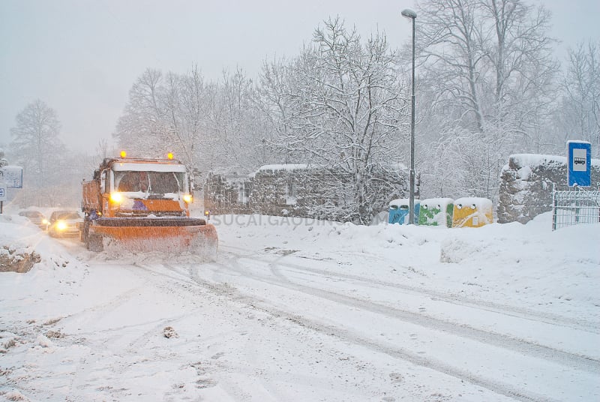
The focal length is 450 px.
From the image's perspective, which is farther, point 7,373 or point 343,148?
point 343,148

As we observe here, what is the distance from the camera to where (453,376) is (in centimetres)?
398

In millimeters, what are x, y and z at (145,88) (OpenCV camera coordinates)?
(-15665, -11396, 46125)

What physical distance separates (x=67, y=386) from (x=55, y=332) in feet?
5.68

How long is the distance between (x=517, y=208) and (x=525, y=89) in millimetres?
16731

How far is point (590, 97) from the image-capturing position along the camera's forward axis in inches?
1325

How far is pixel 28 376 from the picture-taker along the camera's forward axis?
3979mm

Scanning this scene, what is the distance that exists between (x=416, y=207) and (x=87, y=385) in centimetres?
1543

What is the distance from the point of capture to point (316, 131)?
17.1 m

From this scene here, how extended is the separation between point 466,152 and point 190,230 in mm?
16993

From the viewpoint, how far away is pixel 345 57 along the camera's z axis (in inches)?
658

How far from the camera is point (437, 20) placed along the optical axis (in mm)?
30094

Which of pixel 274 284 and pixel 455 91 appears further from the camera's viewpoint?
pixel 455 91

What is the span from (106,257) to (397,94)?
1125 cm

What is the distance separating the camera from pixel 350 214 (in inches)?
672

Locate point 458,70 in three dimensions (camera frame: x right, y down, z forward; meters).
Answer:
(10.51, -8.62, 30.08)

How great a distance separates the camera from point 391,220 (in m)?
17.6

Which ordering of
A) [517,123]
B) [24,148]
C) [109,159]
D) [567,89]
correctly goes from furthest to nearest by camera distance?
[24,148]
[567,89]
[517,123]
[109,159]

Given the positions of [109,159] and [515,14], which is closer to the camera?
[109,159]

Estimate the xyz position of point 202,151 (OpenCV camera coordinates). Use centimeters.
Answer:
(-755, -382, 3528)

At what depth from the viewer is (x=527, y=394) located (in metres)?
3.65

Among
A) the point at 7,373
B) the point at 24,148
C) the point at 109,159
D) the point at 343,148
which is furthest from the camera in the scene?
the point at 24,148

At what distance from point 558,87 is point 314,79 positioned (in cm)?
2353
